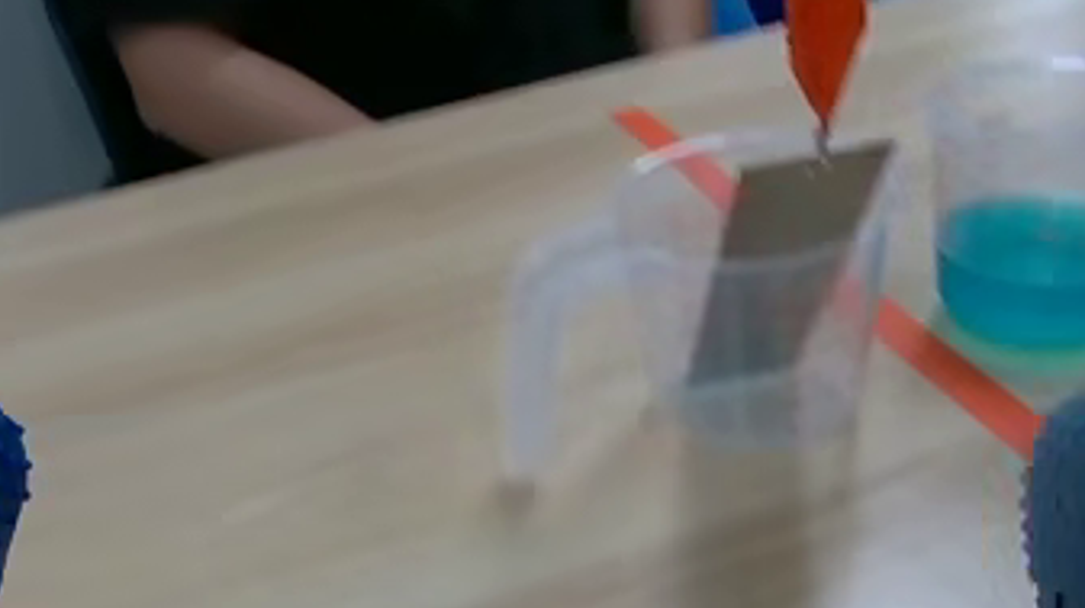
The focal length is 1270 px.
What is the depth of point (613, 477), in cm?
44.9
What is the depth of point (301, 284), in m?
0.59
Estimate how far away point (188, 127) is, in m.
0.86
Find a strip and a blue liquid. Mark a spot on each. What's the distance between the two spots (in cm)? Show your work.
Strip: pixel (964, 381), depth: about 46.2 cm
Blue liquid: pixel (1035, 268), depth: about 44.9 cm
Offset in the image plane: about 4.5 cm
Depth offset = 46.2 - 44.9 = 1.3 cm
Distance = sqrt(offset in the image plane^2 + depth offset^2) = sqrt(4.5^2 + 1.3^2) = 4.7 cm
